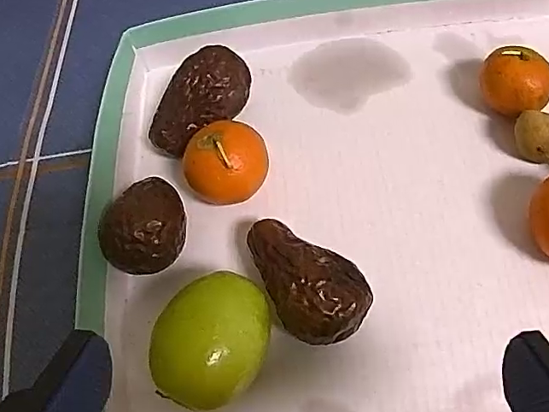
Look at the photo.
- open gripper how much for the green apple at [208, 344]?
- Around 38 millimeters, I'd say.
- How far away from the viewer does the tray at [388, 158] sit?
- 234 millimeters, roughly.
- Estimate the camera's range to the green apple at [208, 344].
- 163 millimeters.
